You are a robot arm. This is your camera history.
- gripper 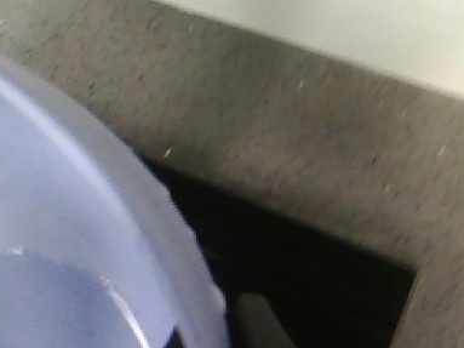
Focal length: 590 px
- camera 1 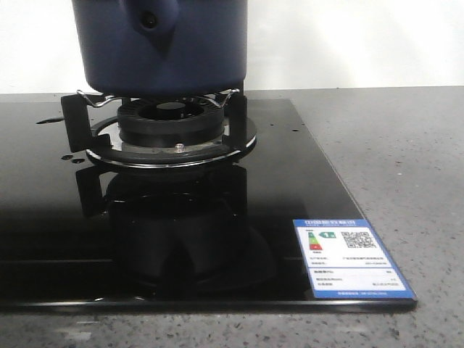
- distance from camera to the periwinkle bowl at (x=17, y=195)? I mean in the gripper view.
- 14.7 cm.
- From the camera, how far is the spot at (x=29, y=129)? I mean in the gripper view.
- 13.5 cm.
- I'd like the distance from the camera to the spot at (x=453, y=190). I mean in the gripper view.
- 34.1 cm.
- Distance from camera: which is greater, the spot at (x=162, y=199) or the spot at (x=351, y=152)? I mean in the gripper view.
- The spot at (x=351, y=152).
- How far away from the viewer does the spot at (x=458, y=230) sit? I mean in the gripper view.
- 33.2 cm.
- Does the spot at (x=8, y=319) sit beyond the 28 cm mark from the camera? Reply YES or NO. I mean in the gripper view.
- NO.
